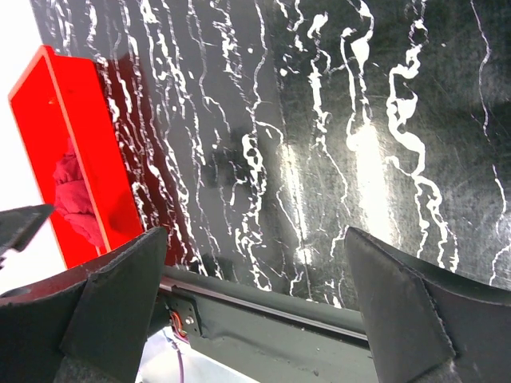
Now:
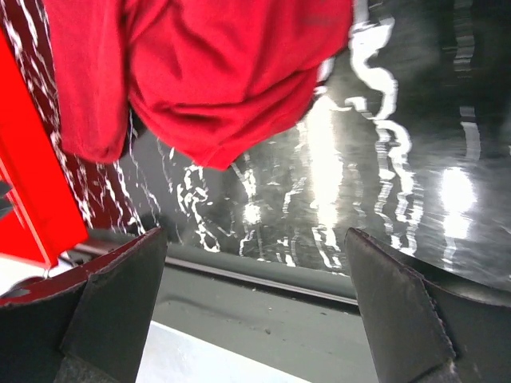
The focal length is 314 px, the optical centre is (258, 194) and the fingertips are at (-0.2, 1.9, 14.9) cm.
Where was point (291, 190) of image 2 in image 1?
[337, 236]
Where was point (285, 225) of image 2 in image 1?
[332, 268]
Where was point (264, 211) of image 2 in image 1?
[313, 255]
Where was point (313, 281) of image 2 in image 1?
[359, 323]
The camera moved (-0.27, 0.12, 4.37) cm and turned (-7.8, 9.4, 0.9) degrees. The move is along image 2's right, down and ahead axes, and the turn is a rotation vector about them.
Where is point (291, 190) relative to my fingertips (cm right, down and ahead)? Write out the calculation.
In image 1: (337, 236)
Lens distortion: small
Corrected for the turn = (337, 236) rotated by (7.8, -9.4, -0.9) degrees = (284, 192)
Disparity in x = 284 - 291 = -7 px, too small to triangulate
Estimated depth ≈ 29.0 cm
Right of the camera = (x - centre x) · depth / focal length = (291 - 258) · 29.0 / 314 = 3.0 cm
Down from the camera = (y - centre y) · depth / focal length = (190 - 194) · 29.0 / 314 = -0.4 cm
Offset = (right, down, depth) - fingertips = (3.0, -0.4, 29.0) - (-0.2, 1.9, 14.9) = (3.2, -2.3, 14.1) cm
Between the fingers? no
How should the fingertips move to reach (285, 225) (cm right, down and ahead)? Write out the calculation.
In image 1: (332, 268)
Lens distortion: small
Corrected for the turn = (332, 268) rotated by (7.8, -9.4, -0.9) degrees = (279, 222)
Disparity in x = 279 - 285 = -6 px, too small to triangulate
Estimated depth ≈ 30.9 cm
Right of the camera = (x - centre x) · depth / focal length = (285 - 258) · 30.9 / 314 = 2.7 cm
Down from the camera = (y - centre y) · depth / focal length = (225 - 194) · 30.9 / 314 = 3.1 cm
Offset = (right, down, depth) - fingertips = (2.7, 3.1, 30.9) - (-0.2, 1.9, 14.9) = (2.9, 1.2, 16.0) cm
Between the fingers? no
